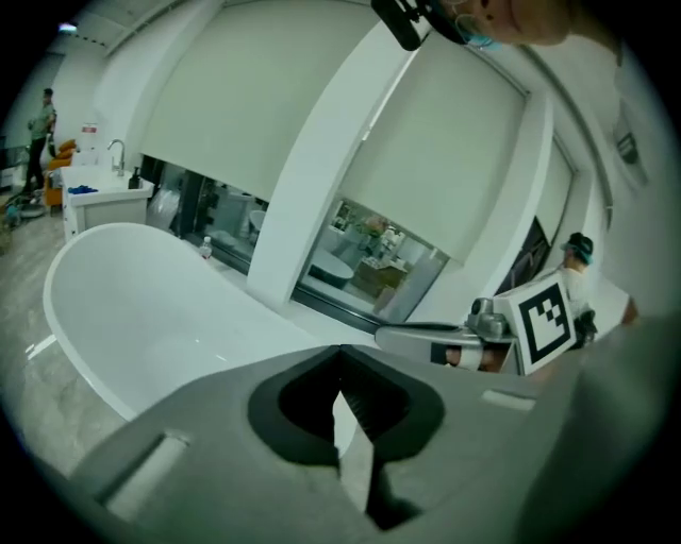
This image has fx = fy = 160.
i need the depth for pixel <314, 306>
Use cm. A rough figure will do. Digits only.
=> 107
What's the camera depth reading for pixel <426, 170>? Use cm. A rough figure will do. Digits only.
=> 66
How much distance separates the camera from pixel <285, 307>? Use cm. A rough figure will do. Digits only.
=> 91
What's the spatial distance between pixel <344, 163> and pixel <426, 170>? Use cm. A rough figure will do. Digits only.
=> 42
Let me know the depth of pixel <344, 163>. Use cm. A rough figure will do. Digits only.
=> 56
